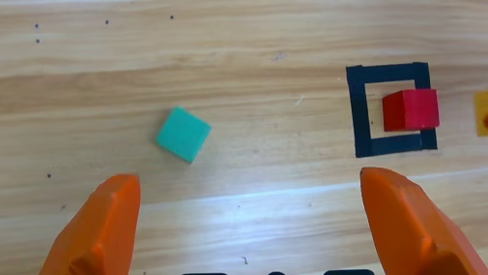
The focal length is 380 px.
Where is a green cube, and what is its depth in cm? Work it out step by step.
Pixel: (183, 136)
Edge pixels: (164, 123), (202, 145)
Size in the image = √((202 - 164)² + (145 - 123)²) = 44 px
Physical size ≈ 4.0 cm
Distance = focal length · physical size / size in the image = 380 · 4.0 / 44 = 34.5 cm
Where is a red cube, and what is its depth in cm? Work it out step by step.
Pixel: (410, 109)
Edge pixels: (409, 90), (412, 130)
Size in the image = √((412 - 409)² + (130 - 90)²) = 40 px
Physical size ≈ 4.1 cm
Distance = focal length · physical size / size in the image = 380 · 4.1 / 40 = 38.9 cm
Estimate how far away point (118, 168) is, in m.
0.387
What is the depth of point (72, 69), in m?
0.386
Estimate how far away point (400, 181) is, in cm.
12.6
